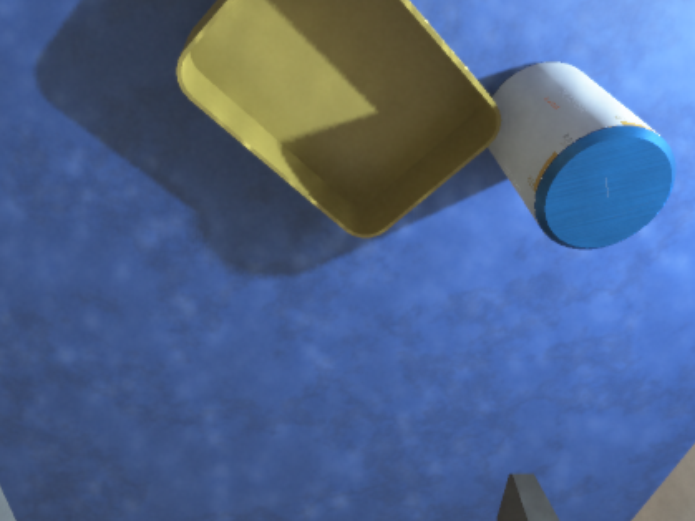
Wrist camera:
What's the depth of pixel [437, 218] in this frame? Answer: 45.8 centimetres.
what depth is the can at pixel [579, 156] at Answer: 31.4 centimetres.
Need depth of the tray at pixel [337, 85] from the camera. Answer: 39.0 centimetres.
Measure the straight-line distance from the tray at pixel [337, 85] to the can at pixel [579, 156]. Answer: 15.6 centimetres.
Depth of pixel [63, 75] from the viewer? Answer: 37.3 centimetres.
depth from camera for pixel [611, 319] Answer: 53.4 centimetres.
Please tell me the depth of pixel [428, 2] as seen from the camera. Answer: 37.0 centimetres.
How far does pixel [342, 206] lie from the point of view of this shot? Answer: 42.4 centimetres.
